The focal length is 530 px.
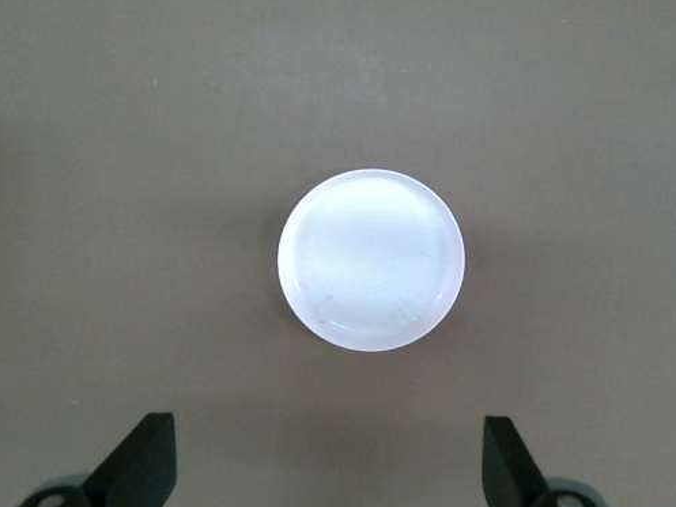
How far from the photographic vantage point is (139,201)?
1.763 feet

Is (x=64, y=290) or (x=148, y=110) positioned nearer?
(x=148, y=110)

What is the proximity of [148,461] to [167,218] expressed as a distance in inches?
16.93

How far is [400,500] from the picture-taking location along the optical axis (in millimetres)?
588

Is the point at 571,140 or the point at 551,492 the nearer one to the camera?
the point at 551,492

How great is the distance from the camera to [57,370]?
22.76 inches

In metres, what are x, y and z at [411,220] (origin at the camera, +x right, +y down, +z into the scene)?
(0.073, -0.032, 0.517)

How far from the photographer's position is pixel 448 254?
52.1cm

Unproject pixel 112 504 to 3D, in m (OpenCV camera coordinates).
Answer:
(-0.049, 0.055, 0.119)

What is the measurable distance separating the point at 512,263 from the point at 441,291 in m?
0.079

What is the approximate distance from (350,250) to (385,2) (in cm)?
24.1

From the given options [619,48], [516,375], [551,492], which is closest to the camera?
[551,492]

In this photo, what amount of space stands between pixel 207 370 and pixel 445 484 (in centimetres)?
28.9

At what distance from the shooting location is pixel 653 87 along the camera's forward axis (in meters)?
0.489

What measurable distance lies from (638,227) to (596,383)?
0.173 metres

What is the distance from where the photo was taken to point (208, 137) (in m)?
0.521

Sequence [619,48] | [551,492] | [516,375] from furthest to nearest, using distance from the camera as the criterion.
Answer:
[516,375] > [619,48] > [551,492]

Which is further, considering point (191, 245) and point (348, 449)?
point (348, 449)

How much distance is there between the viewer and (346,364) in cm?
56.1

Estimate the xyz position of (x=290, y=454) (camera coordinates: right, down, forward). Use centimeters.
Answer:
(-5.1, 22.0, 58.4)

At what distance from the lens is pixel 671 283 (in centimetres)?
52.6

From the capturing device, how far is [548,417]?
0.561 meters

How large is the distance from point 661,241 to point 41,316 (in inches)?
25.49
